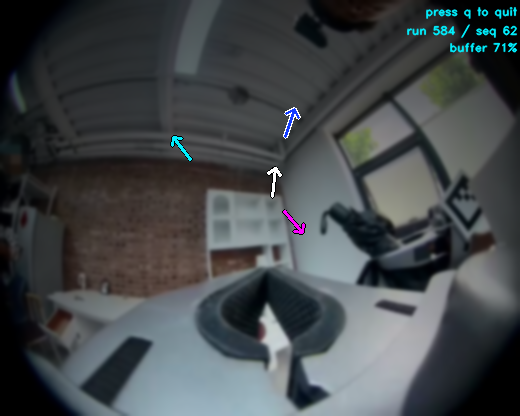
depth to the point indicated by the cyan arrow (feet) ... 3.8
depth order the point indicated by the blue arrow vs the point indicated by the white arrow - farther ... point indicated by the white arrow
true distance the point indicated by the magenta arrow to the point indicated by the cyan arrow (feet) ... 7.1
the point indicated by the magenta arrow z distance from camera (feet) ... 6.0
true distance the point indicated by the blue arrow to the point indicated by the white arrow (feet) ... 3.3
